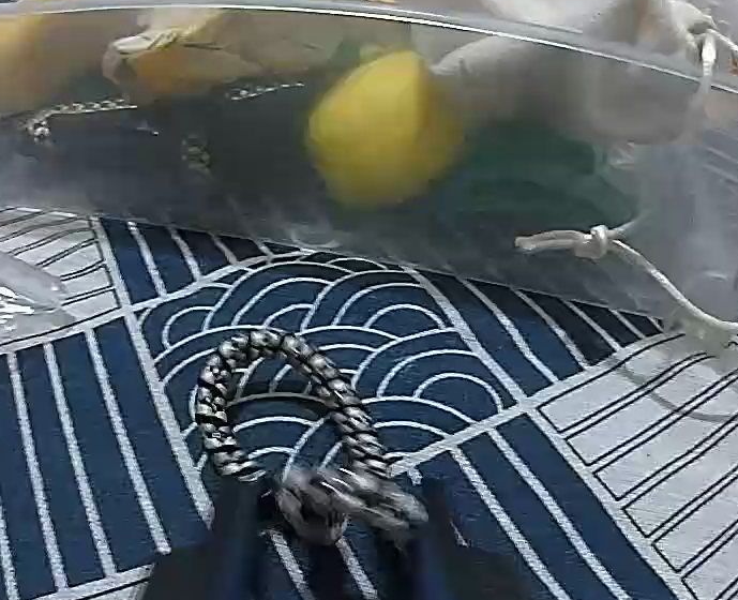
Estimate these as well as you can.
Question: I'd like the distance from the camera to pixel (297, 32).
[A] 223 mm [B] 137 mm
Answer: [B]

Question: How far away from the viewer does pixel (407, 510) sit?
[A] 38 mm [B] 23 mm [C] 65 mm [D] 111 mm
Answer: [D]

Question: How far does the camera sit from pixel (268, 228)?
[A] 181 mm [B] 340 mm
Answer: [A]

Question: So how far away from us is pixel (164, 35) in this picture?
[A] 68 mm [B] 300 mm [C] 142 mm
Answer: [C]

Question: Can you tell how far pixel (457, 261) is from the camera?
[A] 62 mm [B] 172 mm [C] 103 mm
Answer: [B]

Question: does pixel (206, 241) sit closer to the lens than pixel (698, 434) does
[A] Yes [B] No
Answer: [B]

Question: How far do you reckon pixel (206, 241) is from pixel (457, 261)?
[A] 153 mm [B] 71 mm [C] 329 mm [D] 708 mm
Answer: [B]

